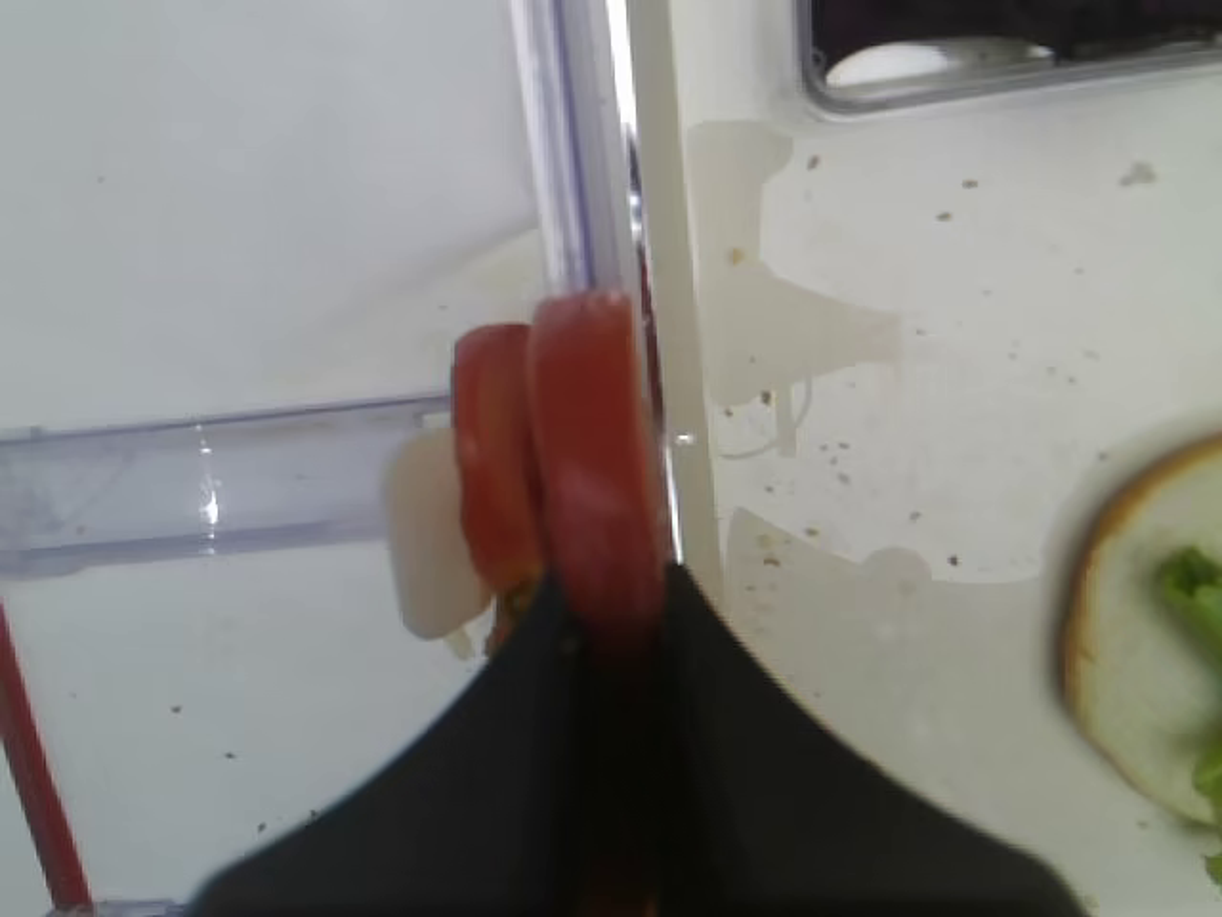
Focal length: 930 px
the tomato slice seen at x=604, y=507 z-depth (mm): 105
